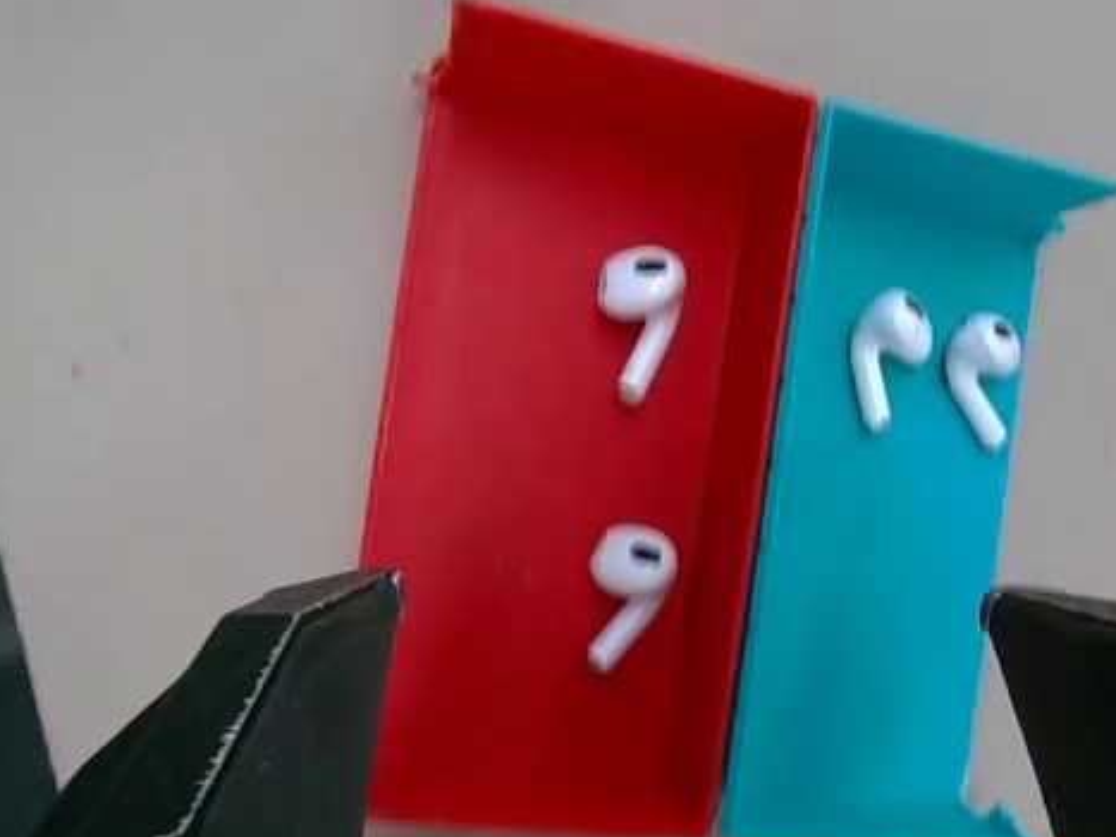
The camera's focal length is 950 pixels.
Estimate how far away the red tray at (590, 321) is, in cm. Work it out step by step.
Physical size ≈ 15.8 cm
Endpoints: (519, 825), (629, 46)
Size in the image = √((629 - 519)² + (825 - 46)²) = 787 px
Depth = focal length · physical size / size in the image = 950 · 15.8 / 787 = 19.1 cm
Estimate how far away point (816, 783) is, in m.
0.219
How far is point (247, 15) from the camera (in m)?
0.188
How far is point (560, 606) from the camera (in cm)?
20.6
